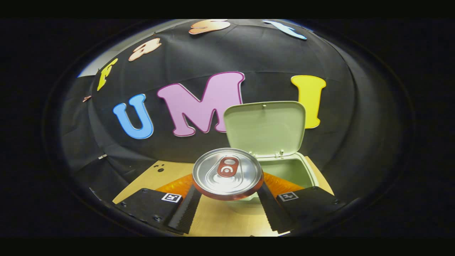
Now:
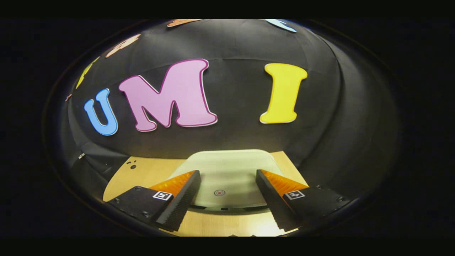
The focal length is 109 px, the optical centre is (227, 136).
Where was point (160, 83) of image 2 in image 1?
[201, 92]
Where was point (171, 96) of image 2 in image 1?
[212, 105]
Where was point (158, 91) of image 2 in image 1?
[200, 100]
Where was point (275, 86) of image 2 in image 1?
[301, 96]
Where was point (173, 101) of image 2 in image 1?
[214, 110]
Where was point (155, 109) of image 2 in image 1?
[196, 116]
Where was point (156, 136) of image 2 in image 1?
[192, 141]
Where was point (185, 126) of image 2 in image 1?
[223, 132]
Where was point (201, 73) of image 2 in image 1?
[239, 84]
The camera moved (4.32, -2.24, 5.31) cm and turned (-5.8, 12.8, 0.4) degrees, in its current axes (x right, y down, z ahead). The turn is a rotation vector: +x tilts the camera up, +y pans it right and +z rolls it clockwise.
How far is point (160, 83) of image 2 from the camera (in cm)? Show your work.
In image 1: (201, 92)
Lens distortion: too large to triangulate
Estimated depth ≈ 24.6 cm
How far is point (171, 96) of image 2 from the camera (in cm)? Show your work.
In image 1: (212, 105)
Lens distortion: too large to triangulate
Estimated depth ≈ 29.2 cm
